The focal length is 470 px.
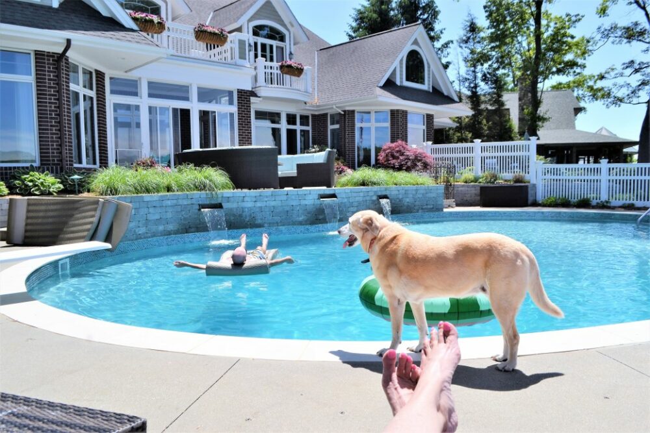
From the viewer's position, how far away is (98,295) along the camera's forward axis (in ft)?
19.1

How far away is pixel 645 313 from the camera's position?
16.9ft

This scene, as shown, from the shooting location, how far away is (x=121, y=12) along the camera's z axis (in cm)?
1281

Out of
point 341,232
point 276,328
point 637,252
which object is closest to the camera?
point 341,232

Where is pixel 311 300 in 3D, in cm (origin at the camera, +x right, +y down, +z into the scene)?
(-17, 104, 580)

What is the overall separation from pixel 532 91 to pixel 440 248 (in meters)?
26.4

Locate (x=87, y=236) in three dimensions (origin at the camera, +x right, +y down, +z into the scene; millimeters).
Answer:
(-3252, 276, 6477)

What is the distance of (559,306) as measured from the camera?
545cm

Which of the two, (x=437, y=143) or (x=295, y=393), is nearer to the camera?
(x=295, y=393)

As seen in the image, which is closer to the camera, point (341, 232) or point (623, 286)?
point (341, 232)

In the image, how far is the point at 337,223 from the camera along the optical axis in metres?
12.4

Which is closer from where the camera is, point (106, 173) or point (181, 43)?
point (106, 173)

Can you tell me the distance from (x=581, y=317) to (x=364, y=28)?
33.1 metres

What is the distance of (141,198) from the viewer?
30.1 ft

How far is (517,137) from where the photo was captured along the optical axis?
103ft

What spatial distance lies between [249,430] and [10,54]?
38.3 ft

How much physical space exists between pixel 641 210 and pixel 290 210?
11.3 meters

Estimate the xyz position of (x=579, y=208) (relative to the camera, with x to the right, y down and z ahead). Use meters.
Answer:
(8.53, -0.26, 15.87)

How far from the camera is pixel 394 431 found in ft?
4.89

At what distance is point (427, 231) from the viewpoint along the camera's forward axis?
460 inches

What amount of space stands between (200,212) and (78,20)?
5.98 metres

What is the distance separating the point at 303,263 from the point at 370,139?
14372mm

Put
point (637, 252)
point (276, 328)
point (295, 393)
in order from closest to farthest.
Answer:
point (295, 393)
point (276, 328)
point (637, 252)
